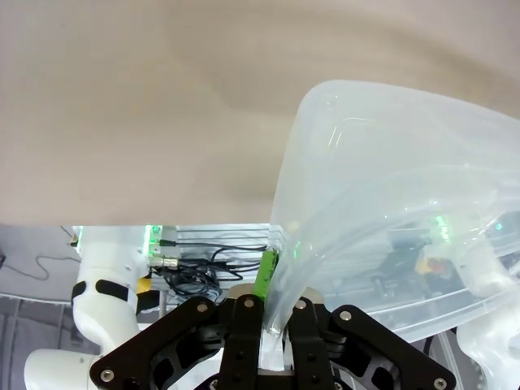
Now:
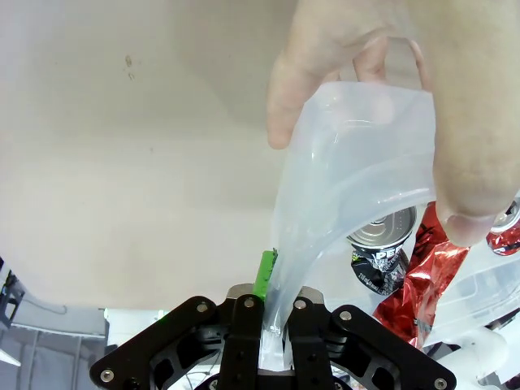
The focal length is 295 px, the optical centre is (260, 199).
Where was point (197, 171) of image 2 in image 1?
out of view
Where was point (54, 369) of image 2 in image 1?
[36, 340]
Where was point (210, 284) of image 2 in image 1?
[219, 173]
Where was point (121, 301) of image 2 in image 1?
[93, 208]
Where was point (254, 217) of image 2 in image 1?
[297, 47]
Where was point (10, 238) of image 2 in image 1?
out of view
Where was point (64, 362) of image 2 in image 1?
[47, 334]
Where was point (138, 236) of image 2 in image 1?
[127, 76]
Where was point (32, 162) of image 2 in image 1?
out of view
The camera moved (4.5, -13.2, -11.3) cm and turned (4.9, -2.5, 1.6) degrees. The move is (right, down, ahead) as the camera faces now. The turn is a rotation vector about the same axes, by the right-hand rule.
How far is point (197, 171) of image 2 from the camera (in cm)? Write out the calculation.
In image 1: out of view, so can't triangulate
Depth ~ 29.4 cm
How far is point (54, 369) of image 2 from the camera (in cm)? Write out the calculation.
In image 1: (36, 340)
Lens distortion: too large to triangulate
Depth ~ 230.7 cm
